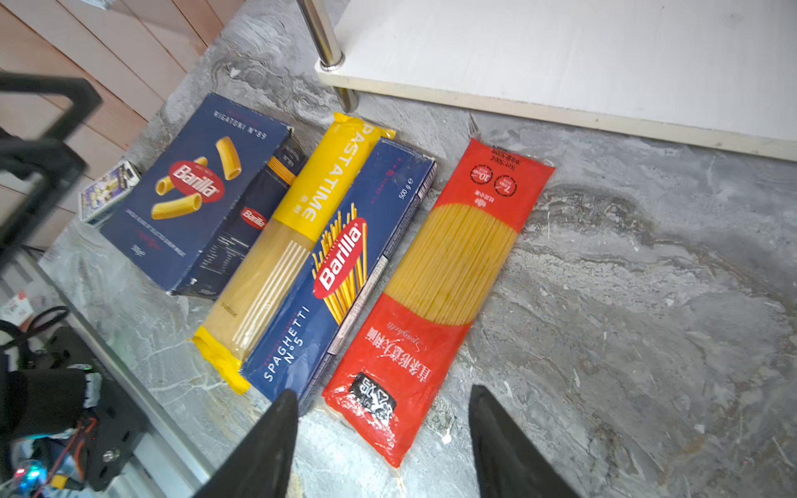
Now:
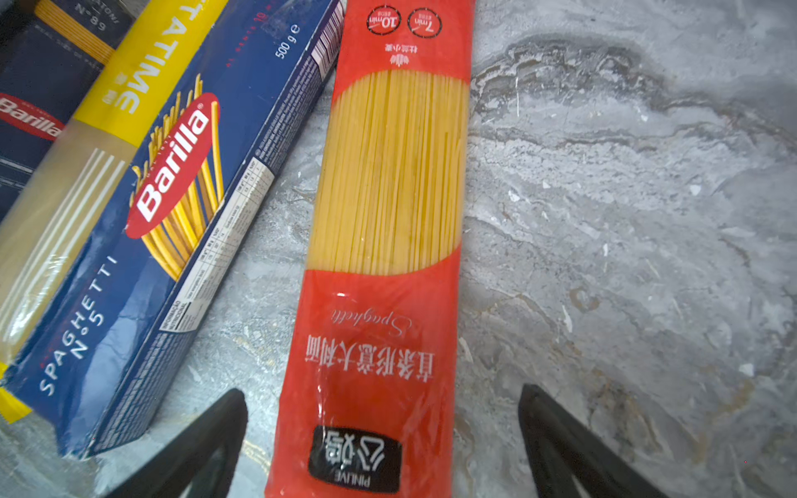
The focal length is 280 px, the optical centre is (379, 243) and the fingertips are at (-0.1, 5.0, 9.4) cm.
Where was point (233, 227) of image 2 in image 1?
[368, 295]
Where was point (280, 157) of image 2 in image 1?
[393, 251]
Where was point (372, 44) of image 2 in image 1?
[468, 186]
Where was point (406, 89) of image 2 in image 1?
[480, 220]
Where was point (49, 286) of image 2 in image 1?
[264, 318]
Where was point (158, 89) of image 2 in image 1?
[326, 208]
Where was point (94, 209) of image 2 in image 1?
[289, 276]
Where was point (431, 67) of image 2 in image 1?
[499, 213]
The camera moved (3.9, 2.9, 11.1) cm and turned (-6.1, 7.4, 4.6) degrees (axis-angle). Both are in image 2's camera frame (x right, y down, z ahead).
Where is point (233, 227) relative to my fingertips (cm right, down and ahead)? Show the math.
Same point in image 1: (368, 295)
Lens distortion: small
Without the rotation = (368, 295) rotated by (6.1, -7.4, -4.6) degrees = (335, 267)
Disparity in x = 335 - 233 = 102 px
Pixels from centre = 335 - 379 = -44 px
Depth = (focal length · move right - pixels from centre · move ahead) / disparity = (280 · 3.9 - (-44) · 11.1) / 102 = (1092 - (-488.4)) / 102 = 1580.4 / 102 = 15.5 cm
Right of the camera = (x - centre x) · depth / focal length = (233 - 379) · 15.5 / 280 = -8.1 cm
Down from the camera = (y - centre y) · depth / focal length = (227 - 243) · 15.5 / 280 = -0.9 cm
Offset = (right, down, depth) - fingertips = (-8.1, -0.9, 15.5) - (-0.1, 5.0, 9.4) = (-8.0, -5.9, 6.1) cm
Between the fingers? no
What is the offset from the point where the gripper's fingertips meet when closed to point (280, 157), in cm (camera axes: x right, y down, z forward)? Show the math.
Same point in image 1: (393, 251)
Lens distortion: small
Without the rotation = (393, 251) rotated by (6.1, -7.4, -4.6) degrees = (356, 221)
Disparity in x = 356 - 280 = 76 px
Pixels from centre = 356 - 379 = -23 px
Depth = (focal length · move right - pixels from centre · move ahead) / disparity = (280 · 3.9 - (-23) · 11.1) / 76 = (1092 - (-255.3)) / 76 = 1347.3 / 76 = 17.7 cm
Right of the camera ≈ -6.2 cm
Down from the camera ≈ -5.1 cm
Offset = (right, down, depth) - fingertips = (-6.2, -5.1, 17.7) - (-0.1, 5.0, 9.4) = (-6.1, -10.1, 8.3) cm
Between the fingers? no
